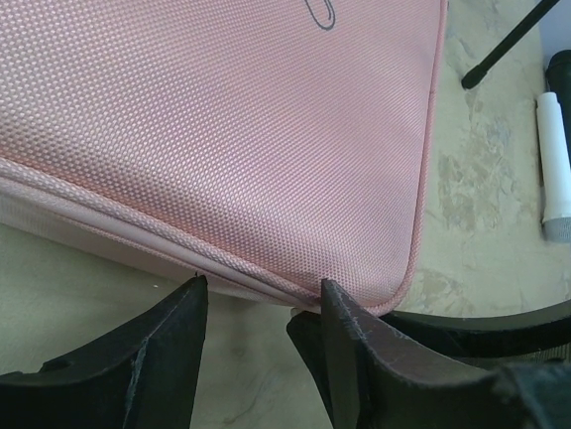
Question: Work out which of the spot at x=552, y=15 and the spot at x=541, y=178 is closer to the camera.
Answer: The spot at x=541, y=178 is in front.

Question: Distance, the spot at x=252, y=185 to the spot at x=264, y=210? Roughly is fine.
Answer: ~1 centimetre

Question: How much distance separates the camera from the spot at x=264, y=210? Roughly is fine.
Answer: Around 13 centimetres.

